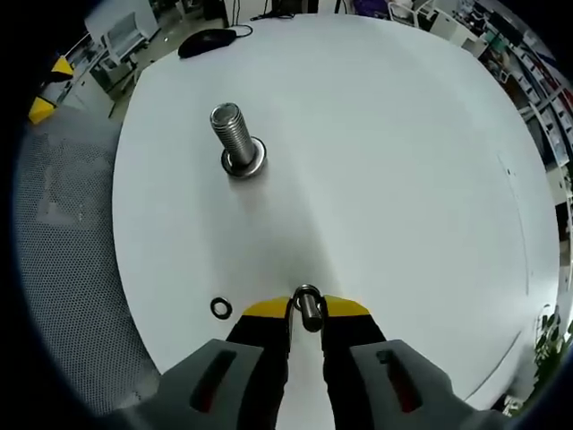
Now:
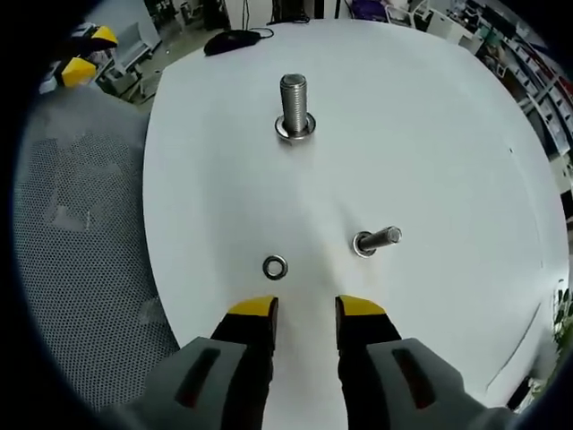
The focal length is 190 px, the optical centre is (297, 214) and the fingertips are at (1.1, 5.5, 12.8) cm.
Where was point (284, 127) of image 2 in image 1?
[230, 160]
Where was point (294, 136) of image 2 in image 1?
[240, 171]
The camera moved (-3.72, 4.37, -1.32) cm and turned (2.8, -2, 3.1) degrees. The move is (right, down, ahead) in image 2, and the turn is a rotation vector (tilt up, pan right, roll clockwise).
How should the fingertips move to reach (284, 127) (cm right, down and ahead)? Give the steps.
Same point in image 1: (230, 160)
Lens distortion: too large to triangulate
Depth by eye ≈ 15.7 cm
Right of the camera ≈ -1.2 cm
Down from the camera ≈ -7.8 cm
Offset = (right, down, depth) - fingertips = (-1.2, -7.8, 15.7) - (1.1, 5.5, 12.8) = (-2.3, -13.3, 2.9) cm
Would the fingertips close on that exact spot? no
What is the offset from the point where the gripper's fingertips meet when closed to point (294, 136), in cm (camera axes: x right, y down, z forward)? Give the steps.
Same point in image 1: (240, 171)
Lens distortion: small
Corrected for the turn = (240, 171) rotated by (-2.8, 2, -3.1) degrees = (246, 184)
Parallax in x = 246 - 294 = -48 px
Pixels from centre = 246 - 297 = -51 px
Depth = (focal length * move right - pixels from centre * move ahead) / parallax = (190 * (-3.72) - (-51) * (-1.32)) / (-48) = (-706.8 - 67.32) / (-48) = -774.12 / (-48) = 16.1 cm
Right of the camera ≈ -0.3 cm
Down from the camera ≈ -7.1 cm
Offset = (right, down, depth) - fingertips = (-0.3, -7.1, 16.1) - (1.1, 5.5, 12.8) = (-1.4, -12.6, 3.3) cm
Would the fingertips close on that exact spot? no
